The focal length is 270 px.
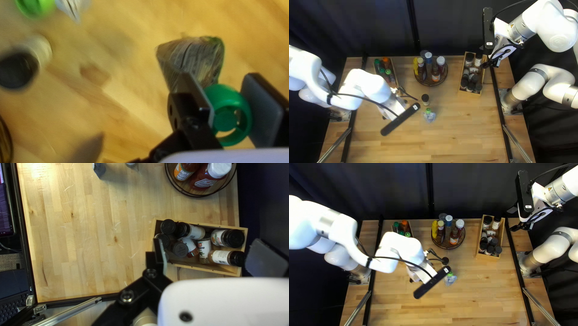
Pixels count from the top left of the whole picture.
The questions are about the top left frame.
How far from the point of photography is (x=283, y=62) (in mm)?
411

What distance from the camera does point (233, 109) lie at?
0.522 feet

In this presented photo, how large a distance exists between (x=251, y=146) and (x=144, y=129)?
0.570 ft

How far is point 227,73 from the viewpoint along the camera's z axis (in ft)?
1.351

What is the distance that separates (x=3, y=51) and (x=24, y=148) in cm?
17.1

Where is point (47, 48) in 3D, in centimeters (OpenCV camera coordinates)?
(-12.9, -4.3, 34.3)

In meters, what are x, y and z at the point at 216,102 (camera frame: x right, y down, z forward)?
(0.039, 0.011, 0.154)

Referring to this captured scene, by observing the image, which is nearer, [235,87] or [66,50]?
[66,50]

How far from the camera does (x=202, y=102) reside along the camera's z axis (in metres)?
0.129

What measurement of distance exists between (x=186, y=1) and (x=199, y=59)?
0.184 meters

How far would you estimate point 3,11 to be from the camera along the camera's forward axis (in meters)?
0.347

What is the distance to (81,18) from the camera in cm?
36.0

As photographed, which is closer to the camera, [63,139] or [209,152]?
[209,152]

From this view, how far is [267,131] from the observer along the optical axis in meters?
0.139

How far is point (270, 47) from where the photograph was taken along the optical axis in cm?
40.1

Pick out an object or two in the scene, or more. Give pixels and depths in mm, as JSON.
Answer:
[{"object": "black-topped jar", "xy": [15, 68], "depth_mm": 269}, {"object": "dark green cap", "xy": [220, 95], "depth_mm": 157}]

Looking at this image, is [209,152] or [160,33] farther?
[160,33]

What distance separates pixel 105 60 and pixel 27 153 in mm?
215
